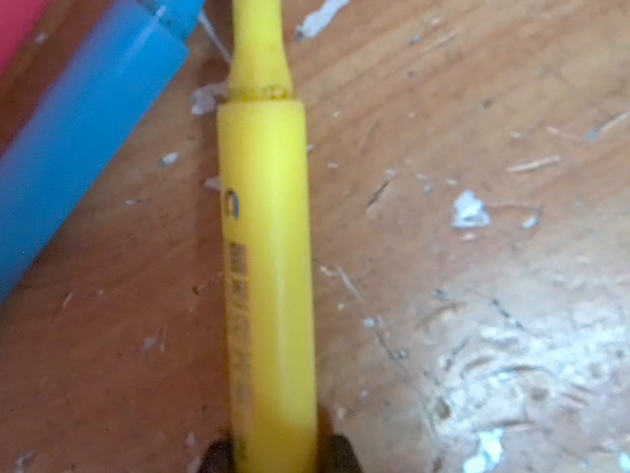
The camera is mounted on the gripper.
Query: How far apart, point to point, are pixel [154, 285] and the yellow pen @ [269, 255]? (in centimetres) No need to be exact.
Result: About 3 cm, straight-line.
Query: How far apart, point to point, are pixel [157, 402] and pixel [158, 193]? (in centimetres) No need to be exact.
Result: About 4 cm, straight-line.
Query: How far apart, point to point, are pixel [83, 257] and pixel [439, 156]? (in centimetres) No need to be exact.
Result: About 7 cm, straight-line.
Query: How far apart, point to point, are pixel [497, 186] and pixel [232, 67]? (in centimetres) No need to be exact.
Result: About 5 cm, straight-line.
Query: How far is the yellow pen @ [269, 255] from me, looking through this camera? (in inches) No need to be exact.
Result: About 3 in.
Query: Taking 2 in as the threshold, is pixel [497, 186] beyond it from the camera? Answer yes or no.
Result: Yes.
